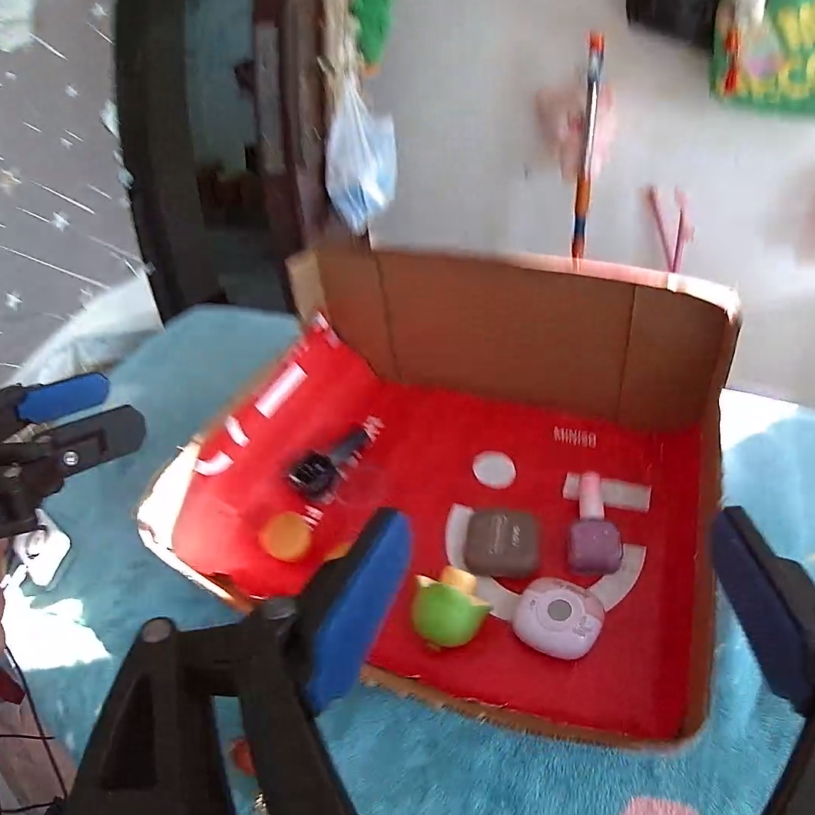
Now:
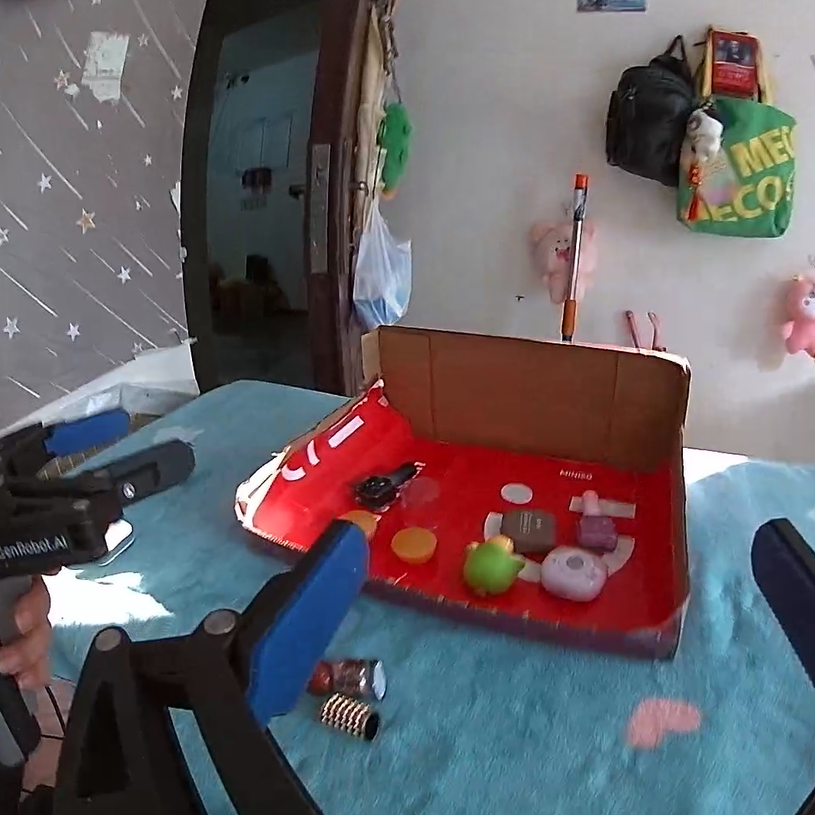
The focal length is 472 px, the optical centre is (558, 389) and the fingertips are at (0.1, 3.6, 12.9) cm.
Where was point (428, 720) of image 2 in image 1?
[373, 813]
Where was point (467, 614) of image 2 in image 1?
[416, 684]
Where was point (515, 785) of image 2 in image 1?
out of view
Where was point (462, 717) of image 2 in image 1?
[413, 812]
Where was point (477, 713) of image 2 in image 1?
[430, 808]
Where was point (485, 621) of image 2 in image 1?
[438, 695]
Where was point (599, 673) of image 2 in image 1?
[582, 760]
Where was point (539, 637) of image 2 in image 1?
[507, 720]
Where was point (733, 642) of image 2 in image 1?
[755, 716]
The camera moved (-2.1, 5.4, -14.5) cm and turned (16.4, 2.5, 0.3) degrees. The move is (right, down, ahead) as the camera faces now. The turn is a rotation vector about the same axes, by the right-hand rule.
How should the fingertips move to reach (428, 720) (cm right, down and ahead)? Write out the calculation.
In image 1: (373, 813)
Lens distortion: too large to triangulate
Estimated depth ≈ 22.8 cm
Right of the camera ≈ -7.9 cm
Down from the camera ≈ 20.2 cm
From the fingertips = (right, down, depth) - fingertips = (-7.9, 20.2, 22.8) - (0.1, 3.6, 12.9) = (-8.0, 16.6, 9.9) cm
If I closed now, would that point be between the fingertips? no
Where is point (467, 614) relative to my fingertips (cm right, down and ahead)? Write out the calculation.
In image 1: (416, 684)
Lens distortion: too large to triangulate
Estimated depth ≈ 29.0 cm
Right of the camera ≈ -6.2 cm
Down from the camera ≈ 15.3 cm
From the fingertips = (right, down, depth) - fingertips = (-6.2, 15.3, 29.0) - (0.1, 3.6, 12.9) = (-6.3, 11.7, 16.1) cm
If I closed now, would that point be between the fingertips? no
